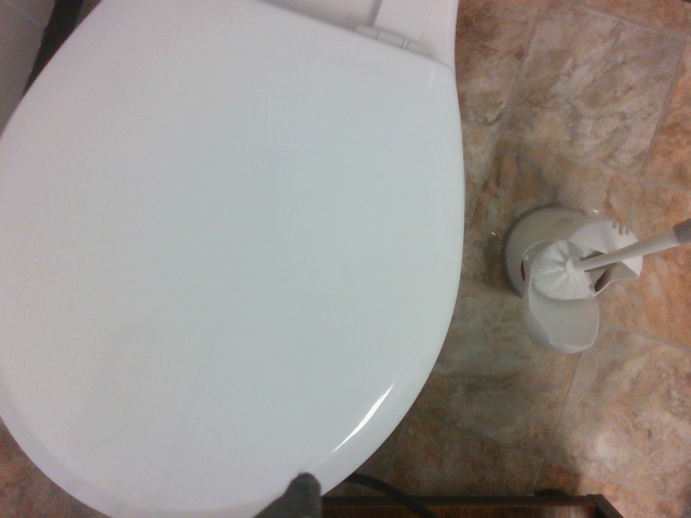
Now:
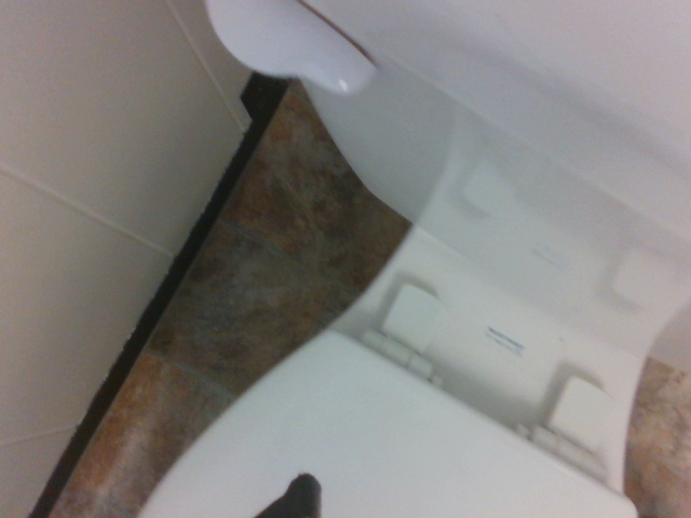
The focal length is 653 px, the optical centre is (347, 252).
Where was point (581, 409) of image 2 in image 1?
[406, 9]
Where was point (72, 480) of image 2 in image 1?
out of view
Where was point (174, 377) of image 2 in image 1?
hidden
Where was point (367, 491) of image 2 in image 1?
[201, 98]
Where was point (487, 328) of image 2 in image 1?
out of view
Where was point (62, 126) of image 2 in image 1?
out of view
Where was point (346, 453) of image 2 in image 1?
[176, 70]
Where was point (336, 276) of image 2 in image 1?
hidden
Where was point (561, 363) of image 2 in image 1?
out of view
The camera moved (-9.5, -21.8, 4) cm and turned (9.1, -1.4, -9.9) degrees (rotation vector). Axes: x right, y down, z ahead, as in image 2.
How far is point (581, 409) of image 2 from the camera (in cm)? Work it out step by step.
Same point in image 1: (406, 9)
Lens distortion: small
With the camera's turn undone = (406, 9) rotated by (-9.1, 1.4, 9.9) degrees = (450, 135)
Disparity in y = 135 - 409 = -274 px
Pixels from centre = 135 - 252 = -117 px
Depth = (focal length * move down - pixels from centre * move ahead) / disparity = (653 * (-21.8) - (-117) * 4) / (-274) = (-14235.4 - (-468)) / (-274) = -13767.4 / (-274) = 50.2 cm
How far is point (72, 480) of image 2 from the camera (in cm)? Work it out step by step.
Same point in image 1: out of view, so can't triangulate
Depth: about 86.3 cm
